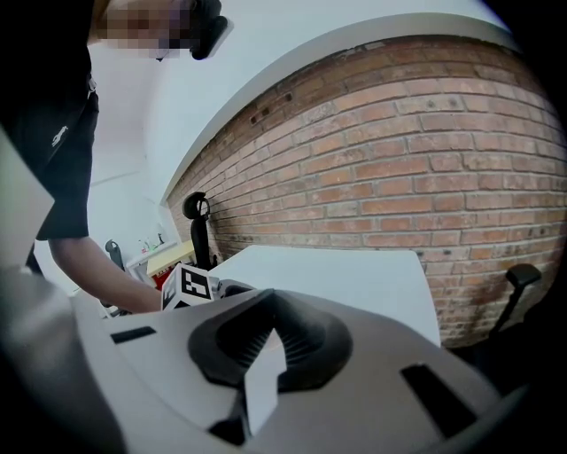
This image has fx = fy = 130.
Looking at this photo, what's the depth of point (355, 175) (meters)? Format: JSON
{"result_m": 0.380}

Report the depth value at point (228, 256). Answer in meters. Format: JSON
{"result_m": 1.048}

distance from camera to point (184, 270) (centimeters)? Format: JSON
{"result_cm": 18.6}

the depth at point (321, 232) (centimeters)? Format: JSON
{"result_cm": 52.1}

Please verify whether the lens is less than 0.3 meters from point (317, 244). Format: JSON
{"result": false}

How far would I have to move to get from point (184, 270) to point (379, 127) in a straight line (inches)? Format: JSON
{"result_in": 22.8}

